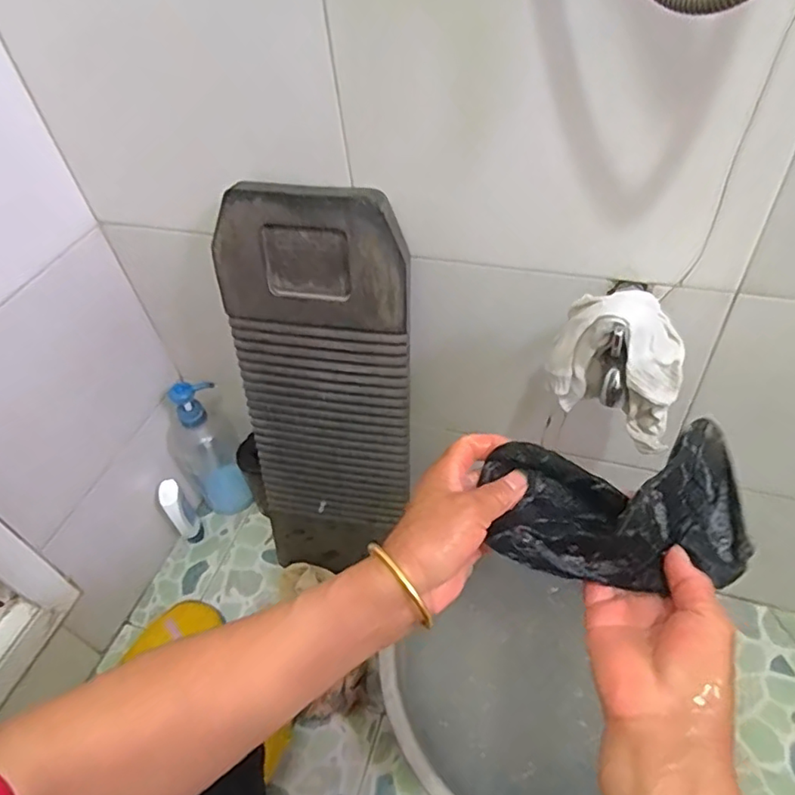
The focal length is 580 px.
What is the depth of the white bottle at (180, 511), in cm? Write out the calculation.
Edges: (160, 482), (200, 541)
True size ~ 10.5 cm
Size in pixels = sqrt((200 - 160)**2 + (541 - 482)**2) = 71 px
Depth = focal length * true size / size in pixels = 580 * 10.5 / 71 = 85.8 cm
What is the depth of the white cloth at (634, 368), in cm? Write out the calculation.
Edges: (641, 289), (641, 452)
True size ~ 12.5 cm
Size in pixels = 452 - 289 = 163 px
Depth = focal length * true size / size in pixels = 580 * 12.5 / 163 = 44.5 cm
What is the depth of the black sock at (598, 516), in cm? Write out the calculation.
Edges: (487, 532), (741, 500)
True size ~ 15.8 cm
Size in pixels = sqrt((741 - 487)**2 + (532 - 500)**2) = 256 px
Depth = focal length * true size / size in pixels = 580 * 15.8 / 256 = 35.8 cm
